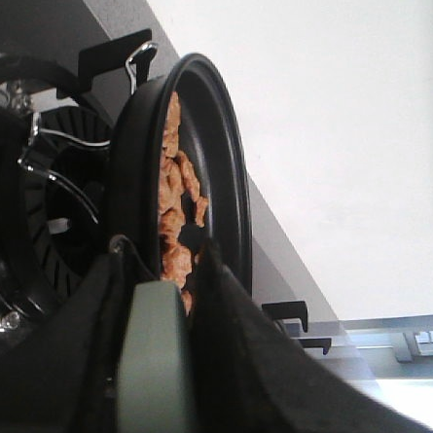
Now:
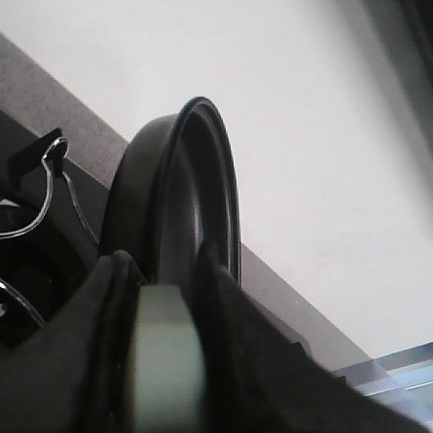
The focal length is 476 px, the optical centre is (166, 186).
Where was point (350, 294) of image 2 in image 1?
[344, 259]
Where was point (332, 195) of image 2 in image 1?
[369, 163]
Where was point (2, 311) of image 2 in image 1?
[67, 227]
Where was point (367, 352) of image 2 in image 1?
[337, 314]
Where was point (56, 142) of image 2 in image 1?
[145, 47]
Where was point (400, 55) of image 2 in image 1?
out of view
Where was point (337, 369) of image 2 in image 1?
[311, 325]
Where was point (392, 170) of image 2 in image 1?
out of view
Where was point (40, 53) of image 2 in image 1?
out of view
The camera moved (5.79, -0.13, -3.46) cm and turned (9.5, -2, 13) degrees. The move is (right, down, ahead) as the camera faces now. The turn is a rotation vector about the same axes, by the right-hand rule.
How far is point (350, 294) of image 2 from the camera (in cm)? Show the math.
Match in image 1: (344, 259)
Lens distortion: small
Without the rotation = (344, 259) rotated by (-9.5, 2, -13) degrees = (391, 297)
Parallax in x = 391 - 350 = 41 px
Pixels from centre = 391 - 166 = 225 px
Depth = (focal length × move right - pixels from centre × move ahead) / parallax = (476 × 5.79 - 225 × (-3.46)) / 41 = (2756.04 - (-778.5)) / 41 = 3534.54 / 41 = 86.2 cm
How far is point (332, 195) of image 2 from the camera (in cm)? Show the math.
Match in image 1: (369, 163)
Lens distortion: small
Without the rotation = (369, 163) rotated by (-9.5, 2, -13) degrees = (387, 194)
Parallax in x = 387 - 332 = 55 px
Pixels from centre = 387 - 166 = 221 px
Depth = (focal length × move right - pixels from centre × move ahead) / parallax = (476 × 5.79 - 221 × (-3.46)) / 55 = (2756.04 - (-764.66)) / 55 = 3520.7 / 55 = 64.0 cm
